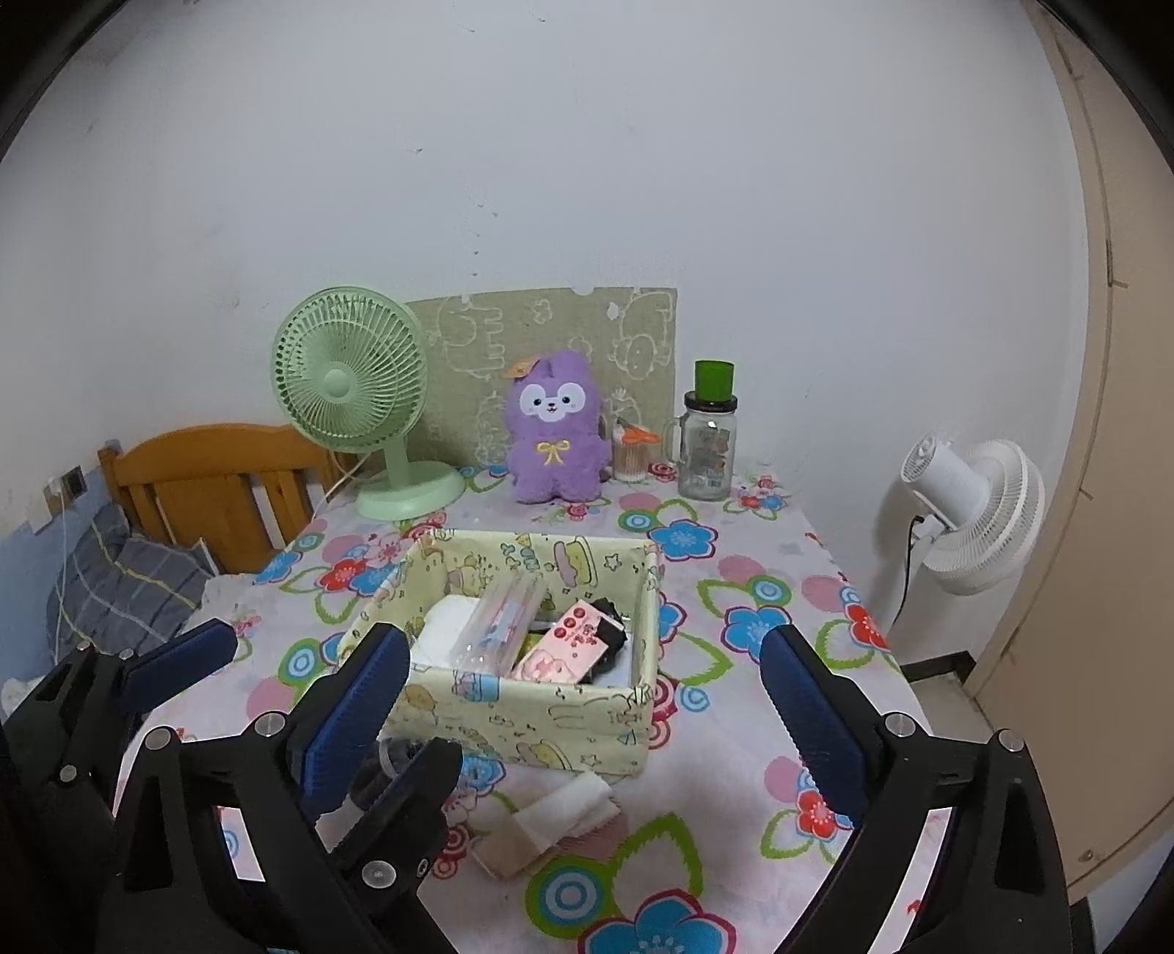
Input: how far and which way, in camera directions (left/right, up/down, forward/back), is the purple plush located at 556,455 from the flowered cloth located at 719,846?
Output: 11.9 cm left, 27.2 cm up, 38.2 cm forward
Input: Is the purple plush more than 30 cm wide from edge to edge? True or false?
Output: False
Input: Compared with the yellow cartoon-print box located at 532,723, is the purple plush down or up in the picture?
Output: Up
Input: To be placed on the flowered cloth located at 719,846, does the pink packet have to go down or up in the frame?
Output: Down
